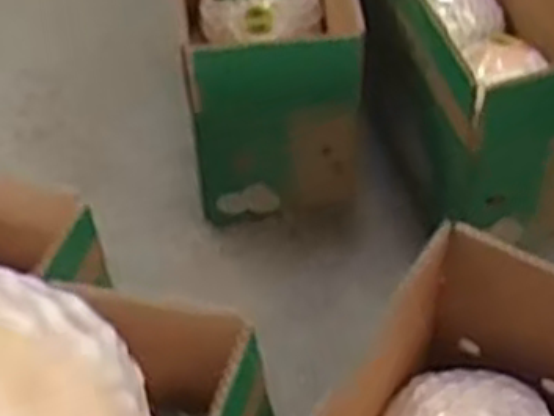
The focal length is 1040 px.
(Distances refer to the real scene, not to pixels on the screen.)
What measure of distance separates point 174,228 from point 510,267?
391 mm

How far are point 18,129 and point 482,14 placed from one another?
0.47 m

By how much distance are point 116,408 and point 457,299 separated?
499mm

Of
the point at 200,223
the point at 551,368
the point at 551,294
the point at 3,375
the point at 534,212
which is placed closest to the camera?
the point at 3,375

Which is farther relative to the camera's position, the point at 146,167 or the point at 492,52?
the point at 146,167

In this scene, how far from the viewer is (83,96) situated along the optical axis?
1.08 meters

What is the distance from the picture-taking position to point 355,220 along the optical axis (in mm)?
939

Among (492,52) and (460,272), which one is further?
(492,52)

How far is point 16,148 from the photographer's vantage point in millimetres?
1057

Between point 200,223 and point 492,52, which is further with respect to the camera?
point 200,223

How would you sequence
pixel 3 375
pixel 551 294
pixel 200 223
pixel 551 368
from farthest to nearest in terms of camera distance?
pixel 200 223 → pixel 551 368 → pixel 551 294 → pixel 3 375

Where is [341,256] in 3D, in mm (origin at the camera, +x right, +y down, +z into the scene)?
(57, 43, 928)

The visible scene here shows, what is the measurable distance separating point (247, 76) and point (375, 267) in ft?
0.69

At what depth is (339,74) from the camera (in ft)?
2.67

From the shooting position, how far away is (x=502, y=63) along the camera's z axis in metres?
0.87

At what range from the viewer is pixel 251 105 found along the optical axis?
2.755 feet

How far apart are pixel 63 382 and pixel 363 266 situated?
678mm

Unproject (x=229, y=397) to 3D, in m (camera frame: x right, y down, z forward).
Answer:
(-0.026, 0.109, 0.615)

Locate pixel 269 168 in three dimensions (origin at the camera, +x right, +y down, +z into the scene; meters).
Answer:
(-0.006, -0.034, 0.904)

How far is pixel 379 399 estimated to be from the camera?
72.1 cm

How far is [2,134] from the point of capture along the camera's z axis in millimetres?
1074

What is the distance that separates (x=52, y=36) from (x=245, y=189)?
33.2cm

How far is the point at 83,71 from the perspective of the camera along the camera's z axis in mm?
1099
